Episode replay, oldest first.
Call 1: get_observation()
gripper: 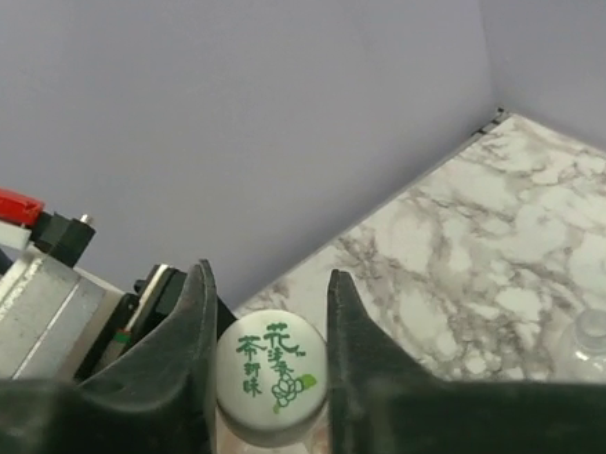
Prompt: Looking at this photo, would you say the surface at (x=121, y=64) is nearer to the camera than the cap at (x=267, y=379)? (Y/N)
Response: N

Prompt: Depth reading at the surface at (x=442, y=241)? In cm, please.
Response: 76.0

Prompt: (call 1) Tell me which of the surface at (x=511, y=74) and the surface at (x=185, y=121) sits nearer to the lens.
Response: surface at (x=185, y=121)

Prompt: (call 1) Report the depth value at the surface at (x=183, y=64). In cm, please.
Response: 62.5

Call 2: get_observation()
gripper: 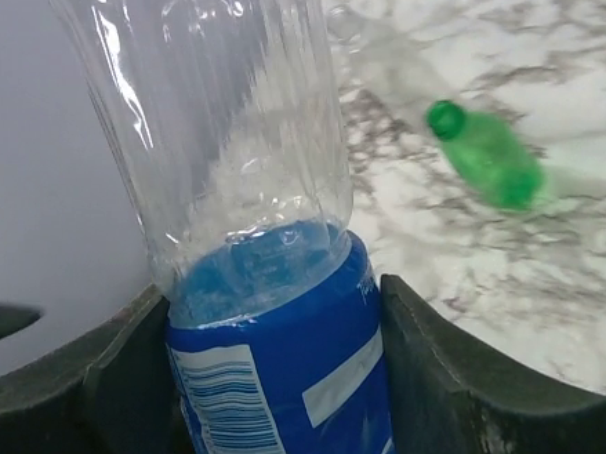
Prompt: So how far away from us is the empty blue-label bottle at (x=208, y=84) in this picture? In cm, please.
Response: 10.4

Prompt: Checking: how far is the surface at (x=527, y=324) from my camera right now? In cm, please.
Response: 48.3

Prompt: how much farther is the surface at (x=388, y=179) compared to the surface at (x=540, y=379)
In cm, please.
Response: 57.6

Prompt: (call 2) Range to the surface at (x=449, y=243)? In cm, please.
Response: 56.5

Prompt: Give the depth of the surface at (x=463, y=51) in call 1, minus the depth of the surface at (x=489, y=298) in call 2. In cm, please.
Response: 30.8

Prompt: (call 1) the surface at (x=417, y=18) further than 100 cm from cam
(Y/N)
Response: N

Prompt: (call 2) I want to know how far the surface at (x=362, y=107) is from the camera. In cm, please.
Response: 72.3

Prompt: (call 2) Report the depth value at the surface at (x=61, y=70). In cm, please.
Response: 77.2

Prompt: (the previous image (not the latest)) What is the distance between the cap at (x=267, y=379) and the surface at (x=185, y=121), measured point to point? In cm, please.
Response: 58.1

